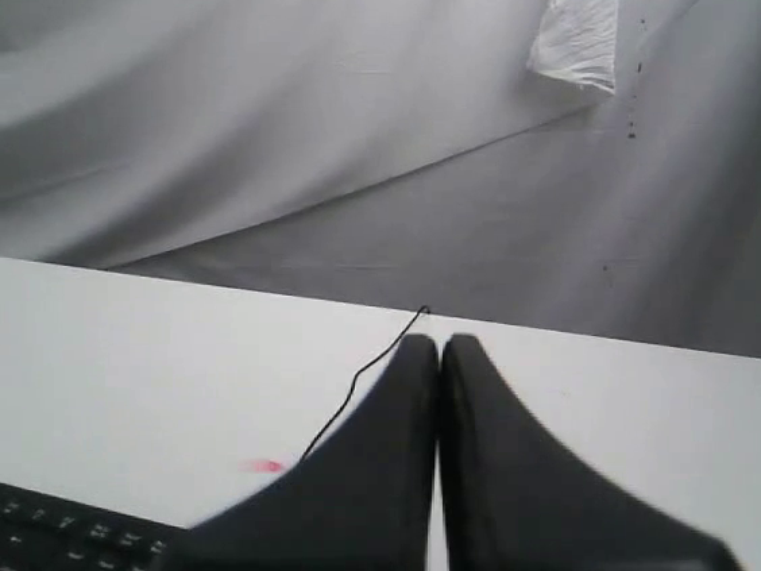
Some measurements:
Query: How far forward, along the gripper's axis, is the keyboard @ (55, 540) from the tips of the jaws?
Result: About 18.8cm along the axis.
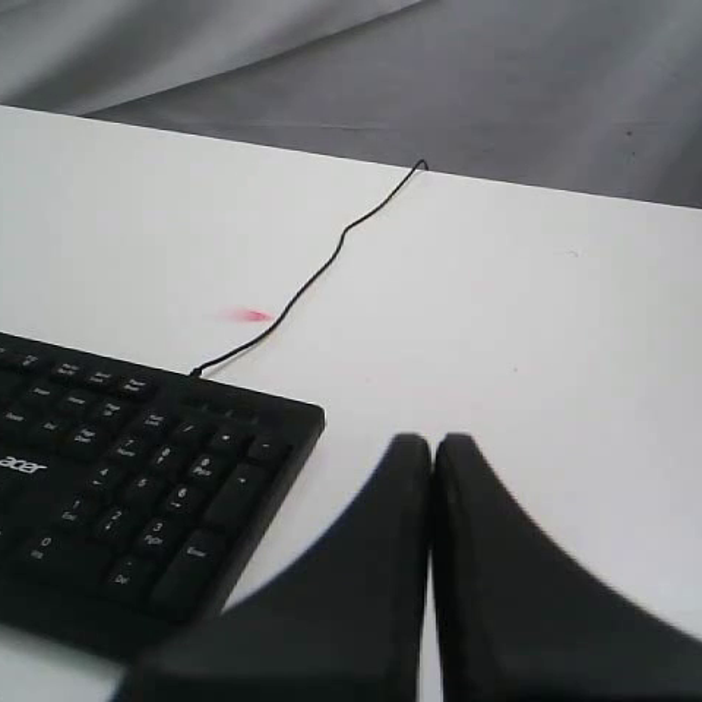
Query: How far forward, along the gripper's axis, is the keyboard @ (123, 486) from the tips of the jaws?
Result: About 17.2cm along the axis.
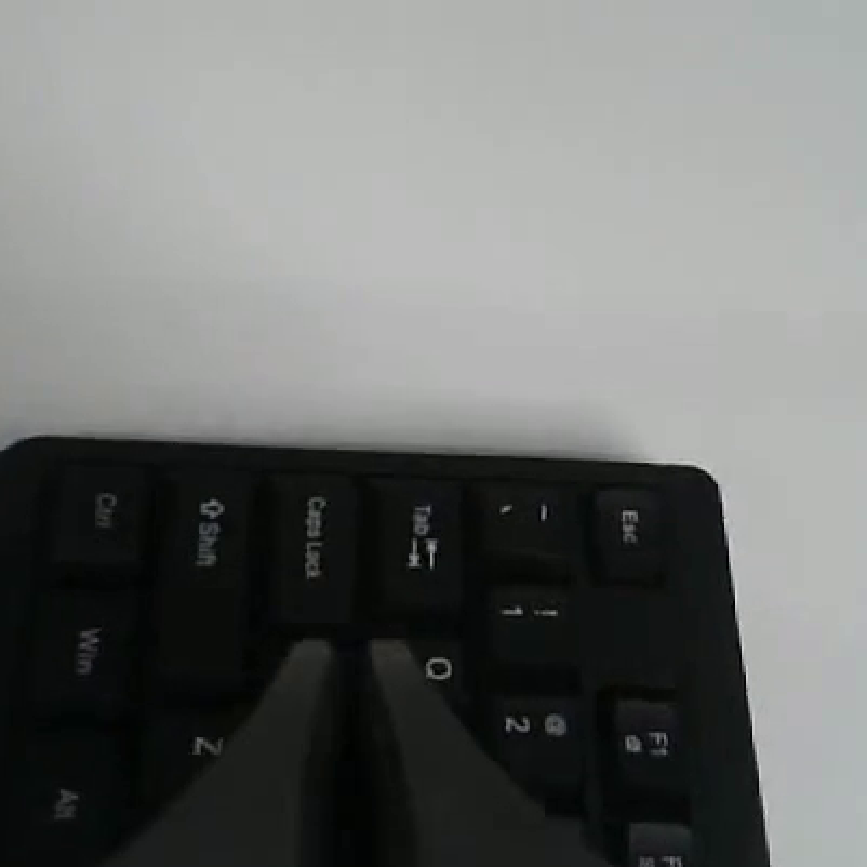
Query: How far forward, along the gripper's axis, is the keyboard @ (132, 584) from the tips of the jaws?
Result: About 6.6cm along the axis.
